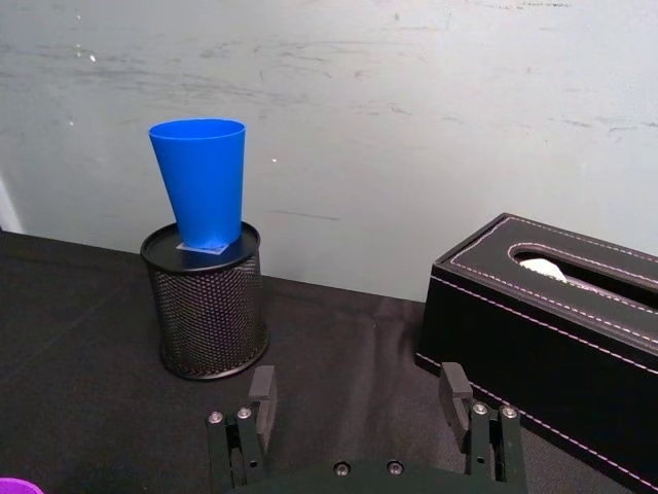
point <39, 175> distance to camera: 82.3 cm
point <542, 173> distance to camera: 54.6 cm
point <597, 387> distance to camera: 23.1 cm
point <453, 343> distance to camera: 29.2 cm
